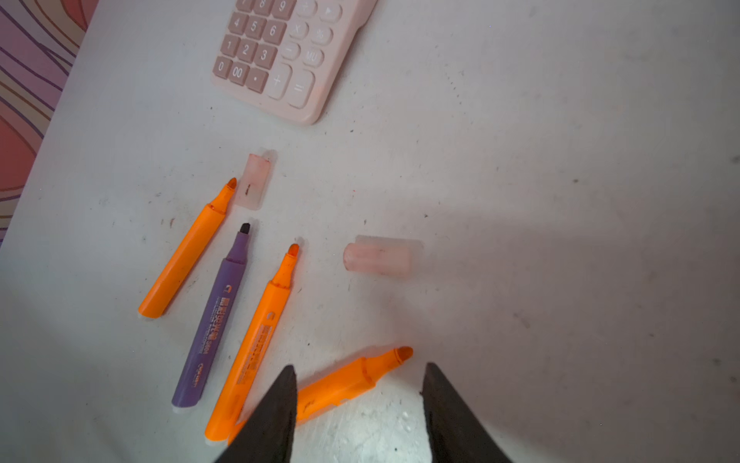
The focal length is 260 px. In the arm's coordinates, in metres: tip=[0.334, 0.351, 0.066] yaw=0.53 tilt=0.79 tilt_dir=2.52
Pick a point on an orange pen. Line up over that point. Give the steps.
Orange pen: at (173, 275)
Spot straight below the gripper: (383, 355)
Error right in the image ≈ -0.159 m
Error up in the image ≈ 0.043 m
Image right, in the arm's axes = (cos(yaw), sin(yaw)) = (cos(0.53), sin(0.53)) = (0.863, 0.506)
Image up, in the arm's axes = (-sin(yaw), cos(yaw)) = (-0.506, 0.863)
Move = error right * image right + error up * image up = -0.159 * (0.863, 0.506) + 0.043 * (-0.506, 0.863) = (-0.159, -0.043) m
Goal = tip + move = (0.334, 0.351) + (-0.159, -0.043) = (0.175, 0.308) m
Length of the move = sqrt((-0.159)^2 + (-0.043)^2) = 0.165 m
Lined up before moving (within 0.02 m)? 0.165 >= 0.02, so no
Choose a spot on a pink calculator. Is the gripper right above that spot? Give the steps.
Pink calculator: at (286, 42)
Spot straight below the gripper: (383, 355)
Error right in the image ≈ -0.059 m
Error up in the image ≈ 0.191 m
Image right, in the arm's axes = (cos(yaw), sin(yaw)) = (cos(0.53), sin(0.53)) = (0.863, 0.506)
Image up, in the arm's axes = (-sin(yaw), cos(yaw)) = (-0.506, 0.863)
Move = error right * image right + error up * image up = -0.059 * (0.863, 0.506) + 0.191 * (-0.506, 0.863) = (-0.148, 0.135) m
Goal = tip + move = (0.334, 0.351) + (-0.148, 0.135) = (0.186, 0.486) m
Length of the move = sqrt((-0.148)^2 + 0.135^2) = 0.200 m
Lined up (within 0.02 m)? 0.200 >= 0.02, so no
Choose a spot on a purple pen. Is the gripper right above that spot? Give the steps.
Purple pen: at (188, 391)
Spot straight below the gripper: (383, 355)
Error right in the image ≈ -0.131 m
Error up in the image ≈ -0.028 m
Image right, in the arm's axes = (cos(yaw), sin(yaw)) = (cos(0.53), sin(0.53)) = (0.863, 0.506)
Image up, in the arm's axes = (-sin(yaw), cos(yaw)) = (-0.506, 0.863)
Move = error right * image right + error up * image up = -0.131 * (0.863, 0.506) + (-0.028) * (-0.506, 0.863) = (-0.099, -0.090) m
Goal = tip + move = (0.334, 0.351) + (-0.099, -0.090) = (0.235, 0.261) m
Length of the move = sqrt((-0.099)^2 + (-0.090)^2) = 0.134 m
Lined up (within 0.02 m)? 0.134 >= 0.02, so no
